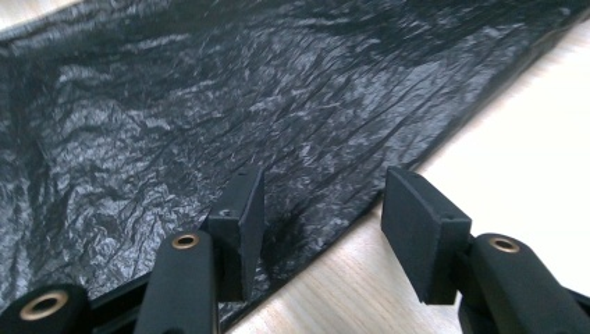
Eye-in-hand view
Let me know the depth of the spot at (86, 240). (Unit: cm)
13.7 cm.
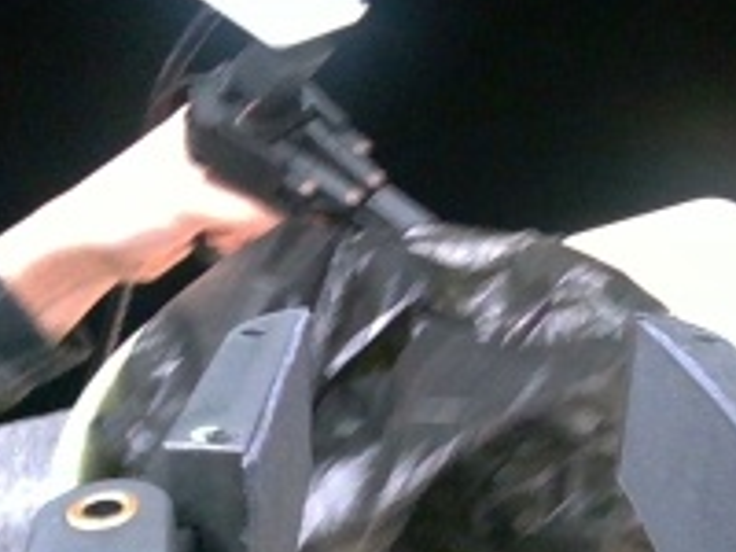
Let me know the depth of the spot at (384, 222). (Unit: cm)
38.0 cm.
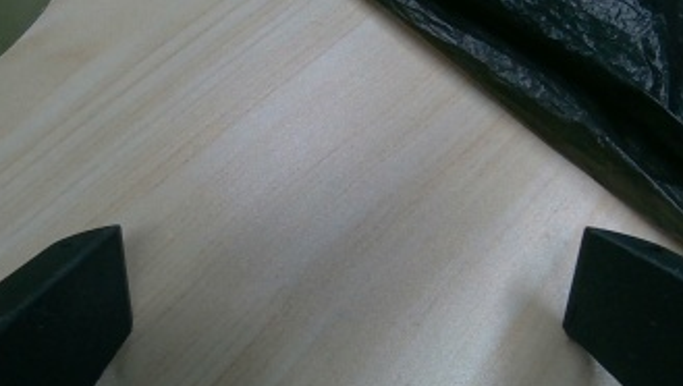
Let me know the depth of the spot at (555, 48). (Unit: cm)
13.3 cm.
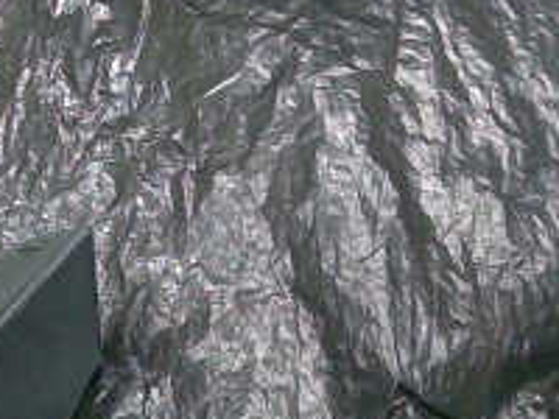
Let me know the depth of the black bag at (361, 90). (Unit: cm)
14.3 cm.
